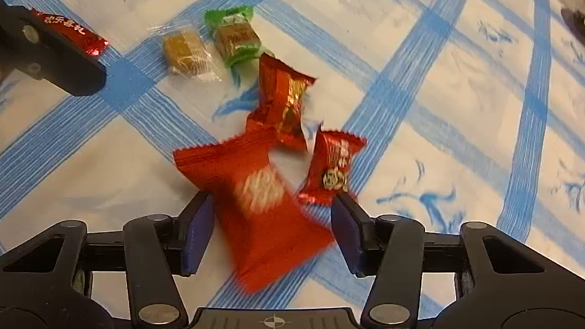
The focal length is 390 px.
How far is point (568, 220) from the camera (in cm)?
22.6
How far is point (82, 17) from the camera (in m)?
0.21
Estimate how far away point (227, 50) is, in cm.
21.5
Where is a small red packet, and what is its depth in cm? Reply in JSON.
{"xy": [270, 237], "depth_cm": 14.6}
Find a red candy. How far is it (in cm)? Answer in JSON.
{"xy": [94, 42], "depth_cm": 20.1}
